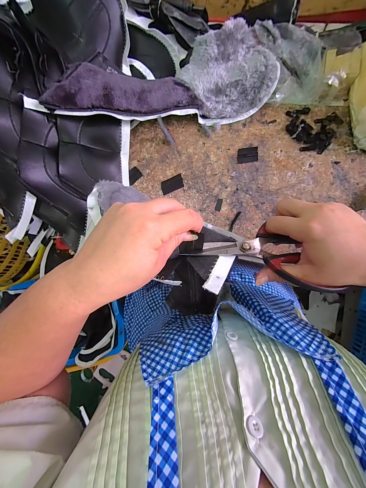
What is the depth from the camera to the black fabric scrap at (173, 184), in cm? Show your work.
Edge pixels: (161, 189), (183, 179)
Physical span across the view ≈ 4.8 cm
Apparent span = √((183 - 161)² + (189 - 179)²) = 24 px
Focal length ≈ 190 px
Depth = focal length × physical span / apparent span = 190 × 4.8 / 24 = 38.0 cm
